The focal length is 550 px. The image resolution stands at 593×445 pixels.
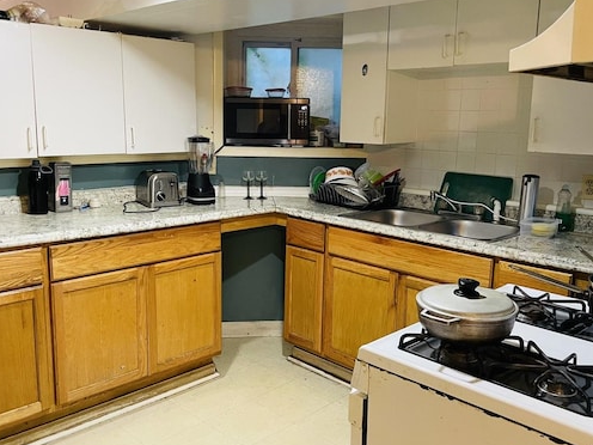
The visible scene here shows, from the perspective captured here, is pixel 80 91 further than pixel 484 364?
Yes

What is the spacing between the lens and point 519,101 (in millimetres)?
2933

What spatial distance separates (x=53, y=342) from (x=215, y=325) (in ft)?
2.92

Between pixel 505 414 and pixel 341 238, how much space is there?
184cm

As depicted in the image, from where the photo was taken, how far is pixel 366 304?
9.32 ft

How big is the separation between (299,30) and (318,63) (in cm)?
25

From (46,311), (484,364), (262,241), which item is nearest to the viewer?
(484,364)

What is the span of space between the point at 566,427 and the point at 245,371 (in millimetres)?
2370

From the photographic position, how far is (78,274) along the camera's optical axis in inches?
95.7

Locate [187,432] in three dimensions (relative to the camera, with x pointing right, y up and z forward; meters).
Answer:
(-0.51, -0.98, 2.57)

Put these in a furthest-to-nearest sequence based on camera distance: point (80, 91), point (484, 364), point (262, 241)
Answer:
point (262, 241)
point (80, 91)
point (484, 364)

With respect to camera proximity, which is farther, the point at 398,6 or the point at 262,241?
the point at 262,241

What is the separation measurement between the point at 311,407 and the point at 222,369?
0.64 metres

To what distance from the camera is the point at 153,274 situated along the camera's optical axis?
2.70m

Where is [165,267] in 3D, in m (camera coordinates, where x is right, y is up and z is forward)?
(-0.66, -0.22, 2.74)

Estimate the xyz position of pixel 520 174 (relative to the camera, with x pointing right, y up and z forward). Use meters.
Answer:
(1.19, 0.26, 2.96)

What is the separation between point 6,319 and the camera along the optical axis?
7.38 ft

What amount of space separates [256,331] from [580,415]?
2814 mm

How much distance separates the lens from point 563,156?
2.80 metres

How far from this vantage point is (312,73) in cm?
368

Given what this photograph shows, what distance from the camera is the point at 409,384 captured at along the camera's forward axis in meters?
1.22

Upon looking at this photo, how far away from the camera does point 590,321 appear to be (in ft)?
4.93

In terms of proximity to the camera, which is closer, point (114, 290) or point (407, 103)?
point (114, 290)
